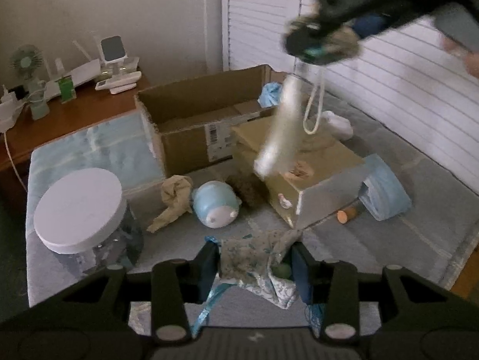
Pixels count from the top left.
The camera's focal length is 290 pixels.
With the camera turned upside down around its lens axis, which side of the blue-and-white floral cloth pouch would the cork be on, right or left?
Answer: left
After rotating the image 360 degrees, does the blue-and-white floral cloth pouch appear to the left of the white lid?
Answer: no
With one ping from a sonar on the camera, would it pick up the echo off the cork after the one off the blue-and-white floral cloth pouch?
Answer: yes
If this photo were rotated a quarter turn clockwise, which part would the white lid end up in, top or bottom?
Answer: top
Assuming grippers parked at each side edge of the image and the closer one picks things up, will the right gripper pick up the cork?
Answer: yes
